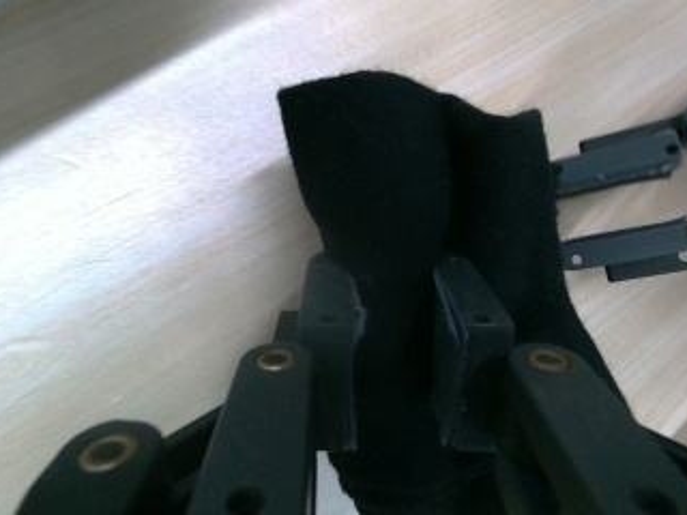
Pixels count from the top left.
is the black sock at 424,170 more distant from the lens than the point at 91,410
=> No
I want to know how far the point at 535,438 is from the camera. I need it in mm. Just the number.
=> 61
What's the camera depth reading for the point at 417,108? I need it in mm. Just the number.
=> 83
How far does the camera sit from the point at 11,492? I need it in mm. Just the number.
=> 106
Measure the straight-line distance from the black sock at 424,170 to the point at 514,387. I need it in mm. Just the number.
=> 40
Is the separation between the point at 683,82 and the camera under 70 mm?
=> No
depth check: the point at 514,387 vs the point at 393,447, which is farther
=> point at 393,447
